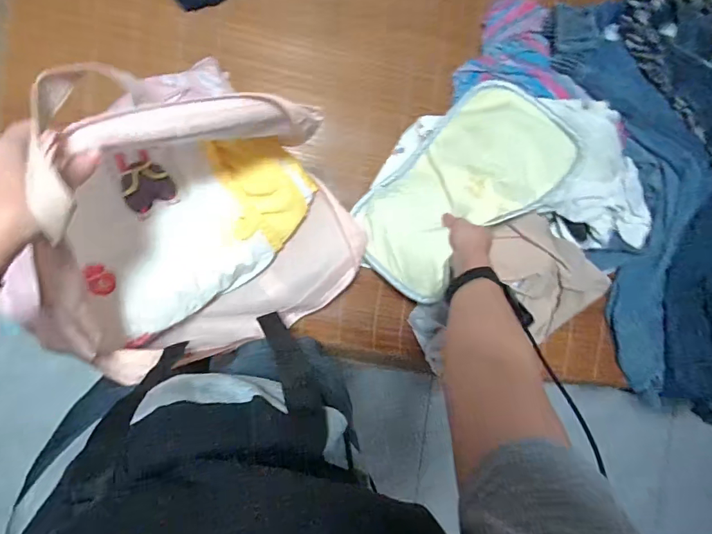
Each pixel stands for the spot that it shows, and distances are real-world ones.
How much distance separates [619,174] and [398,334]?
444 mm

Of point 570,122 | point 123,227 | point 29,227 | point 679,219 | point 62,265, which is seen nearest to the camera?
point 29,227

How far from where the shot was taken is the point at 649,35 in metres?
0.707

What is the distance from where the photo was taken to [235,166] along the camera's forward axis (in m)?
0.583

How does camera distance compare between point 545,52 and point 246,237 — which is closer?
point 246,237

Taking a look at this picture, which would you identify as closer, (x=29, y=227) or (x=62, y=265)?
(x=29, y=227)

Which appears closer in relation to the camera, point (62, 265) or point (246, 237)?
point (62, 265)

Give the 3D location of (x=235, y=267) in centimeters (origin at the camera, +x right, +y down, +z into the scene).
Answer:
(-17.4, 0.1, 64.4)

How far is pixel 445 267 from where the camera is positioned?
2.164ft

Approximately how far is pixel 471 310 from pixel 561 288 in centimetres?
39.8

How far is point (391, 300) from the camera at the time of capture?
2.591 feet

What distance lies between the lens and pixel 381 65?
780mm

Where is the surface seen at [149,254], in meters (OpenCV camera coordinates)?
(-0.278, -0.017, 0.598)

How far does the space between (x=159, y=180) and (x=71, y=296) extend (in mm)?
221

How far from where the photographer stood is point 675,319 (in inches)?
32.75

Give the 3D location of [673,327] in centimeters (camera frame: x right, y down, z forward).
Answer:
(59.6, 11.3, 83.6)

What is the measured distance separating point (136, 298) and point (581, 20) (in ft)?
2.629

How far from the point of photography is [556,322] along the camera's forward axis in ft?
2.654

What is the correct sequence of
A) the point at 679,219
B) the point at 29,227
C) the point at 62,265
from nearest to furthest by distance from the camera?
the point at 29,227, the point at 62,265, the point at 679,219

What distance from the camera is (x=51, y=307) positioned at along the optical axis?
1.358 ft

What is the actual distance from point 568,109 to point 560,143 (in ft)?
0.252

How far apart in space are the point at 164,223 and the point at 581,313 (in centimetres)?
73.1

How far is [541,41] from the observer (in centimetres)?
75.1
